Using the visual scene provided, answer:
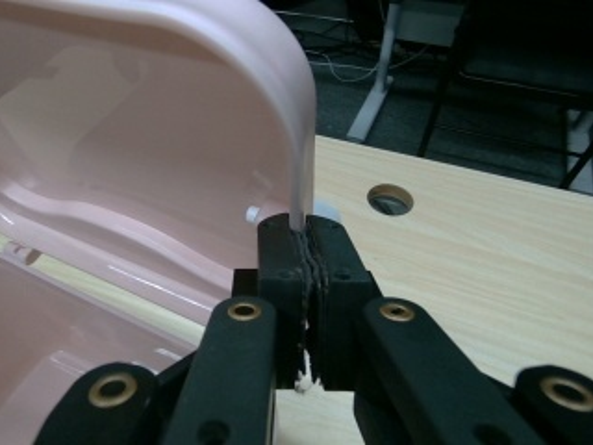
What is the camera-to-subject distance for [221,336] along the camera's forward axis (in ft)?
0.206

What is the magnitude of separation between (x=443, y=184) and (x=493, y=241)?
87 mm

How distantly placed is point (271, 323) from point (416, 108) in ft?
5.819

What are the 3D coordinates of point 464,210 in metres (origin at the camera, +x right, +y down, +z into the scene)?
(0.176, -0.013, 0.441)

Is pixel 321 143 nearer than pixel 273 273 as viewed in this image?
No

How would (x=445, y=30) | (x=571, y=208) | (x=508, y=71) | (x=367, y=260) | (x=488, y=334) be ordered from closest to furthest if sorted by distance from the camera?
(x=488, y=334) → (x=367, y=260) → (x=571, y=208) → (x=508, y=71) → (x=445, y=30)

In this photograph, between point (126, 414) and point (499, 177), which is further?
point (499, 177)

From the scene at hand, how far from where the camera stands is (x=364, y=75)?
6.194ft

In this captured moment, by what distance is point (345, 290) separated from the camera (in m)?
0.078

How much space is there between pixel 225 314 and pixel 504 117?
6.117ft

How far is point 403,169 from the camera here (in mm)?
483

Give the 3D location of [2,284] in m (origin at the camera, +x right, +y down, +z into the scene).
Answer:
(-0.185, 0.039, 0.238)

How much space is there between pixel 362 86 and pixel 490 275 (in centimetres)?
158.4

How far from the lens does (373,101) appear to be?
1664mm

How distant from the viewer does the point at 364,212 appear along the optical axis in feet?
1.424

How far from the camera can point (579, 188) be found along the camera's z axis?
1.384 metres

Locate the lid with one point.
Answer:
(149, 139)

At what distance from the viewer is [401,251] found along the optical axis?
15.80 inches
